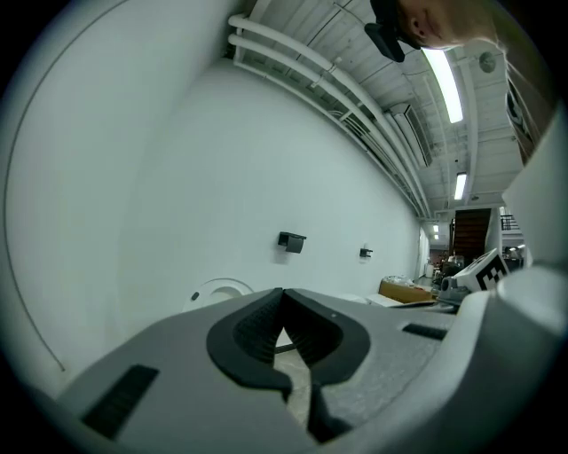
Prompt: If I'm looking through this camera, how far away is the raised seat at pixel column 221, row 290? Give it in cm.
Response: The camera is 51.8cm from the raised seat at pixel column 221, row 290.

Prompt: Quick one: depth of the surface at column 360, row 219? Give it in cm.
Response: Its depth is about 146.6cm.

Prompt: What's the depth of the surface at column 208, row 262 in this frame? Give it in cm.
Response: Roughly 74.7cm.

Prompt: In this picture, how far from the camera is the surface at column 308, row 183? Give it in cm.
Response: 111.0cm.

